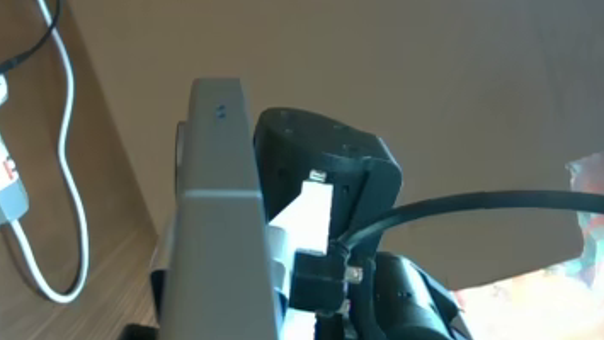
- Which is nearer in depth, the point at (541, 12) or the point at (108, 209)?
= point at (108, 209)
- which of the point at (28, 96) and the point at (152, 12) does the camera see from farther away
= point at (152, 12)
- I want to know how far the point at (385, 286) is from the point at (407, 172). Use millimeters.
= 628
- Give me the depth of the point at (385, 286). Use millimeters.
= 291
- Find the depth of the point at (407, 172). Use millimeters.
= 905
